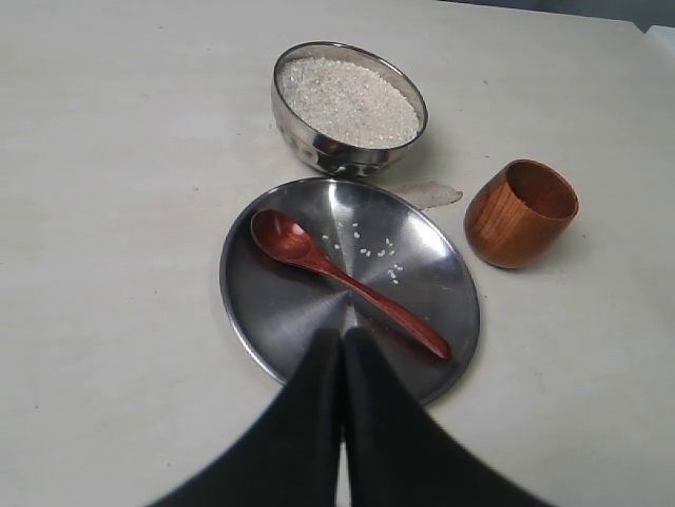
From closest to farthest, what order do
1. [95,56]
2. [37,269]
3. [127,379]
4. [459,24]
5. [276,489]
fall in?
[276,489]
[127,379]
[37,269]
[95,56]
[459,24]

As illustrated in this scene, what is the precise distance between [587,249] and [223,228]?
0.363 m

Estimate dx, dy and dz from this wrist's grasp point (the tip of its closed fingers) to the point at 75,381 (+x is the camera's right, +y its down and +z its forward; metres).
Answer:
(-0.153, 0.056, 0.186)

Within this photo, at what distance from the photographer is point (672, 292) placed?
527mm

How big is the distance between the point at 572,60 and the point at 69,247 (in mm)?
733

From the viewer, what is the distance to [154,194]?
15.83 inches

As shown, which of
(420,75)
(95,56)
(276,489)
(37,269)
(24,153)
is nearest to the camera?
(276,489)

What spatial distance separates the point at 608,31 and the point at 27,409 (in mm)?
986

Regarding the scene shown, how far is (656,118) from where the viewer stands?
75.2cm

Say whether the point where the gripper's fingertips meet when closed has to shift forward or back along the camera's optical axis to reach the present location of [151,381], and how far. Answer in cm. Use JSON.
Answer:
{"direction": "forward", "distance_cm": 19.9}

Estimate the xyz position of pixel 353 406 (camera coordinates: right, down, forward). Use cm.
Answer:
(0.3, 2.9, 8.6)

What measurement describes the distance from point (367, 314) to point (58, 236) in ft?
0.736

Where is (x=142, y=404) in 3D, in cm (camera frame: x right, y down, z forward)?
(-11.4, 10.3, 31.0)

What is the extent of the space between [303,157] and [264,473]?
15.19 inches

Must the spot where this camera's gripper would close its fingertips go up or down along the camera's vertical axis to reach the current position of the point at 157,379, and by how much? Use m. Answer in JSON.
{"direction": "down", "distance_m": 0.060}

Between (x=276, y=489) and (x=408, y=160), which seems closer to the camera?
(x=276, y=489)

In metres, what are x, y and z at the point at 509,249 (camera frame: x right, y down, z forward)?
(0.147, 0.017, 0.440)

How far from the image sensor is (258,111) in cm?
49.7

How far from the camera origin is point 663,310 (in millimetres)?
507

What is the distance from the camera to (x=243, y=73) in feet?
1.721

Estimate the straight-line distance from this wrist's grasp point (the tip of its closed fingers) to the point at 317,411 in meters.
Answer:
0.039

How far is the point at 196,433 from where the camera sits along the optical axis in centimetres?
30.9

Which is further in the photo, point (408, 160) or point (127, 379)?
point (408, 160)

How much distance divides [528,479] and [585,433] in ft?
0.227

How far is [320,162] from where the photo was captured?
0.432 meters

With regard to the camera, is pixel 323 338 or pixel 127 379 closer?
pixel 323 338

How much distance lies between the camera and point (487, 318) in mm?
432
